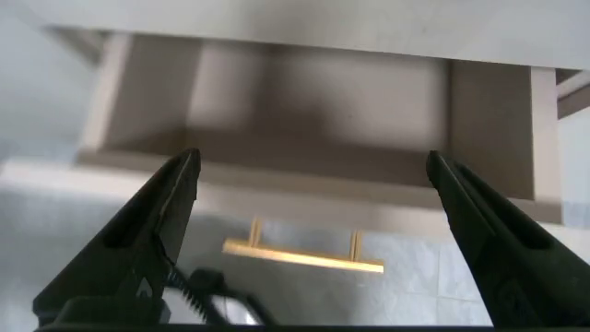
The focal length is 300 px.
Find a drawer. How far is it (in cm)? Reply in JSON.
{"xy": [312, 121], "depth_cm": 38.0}
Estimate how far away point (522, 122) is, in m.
0.236
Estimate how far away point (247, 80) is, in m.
0.392
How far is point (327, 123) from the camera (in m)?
0.378
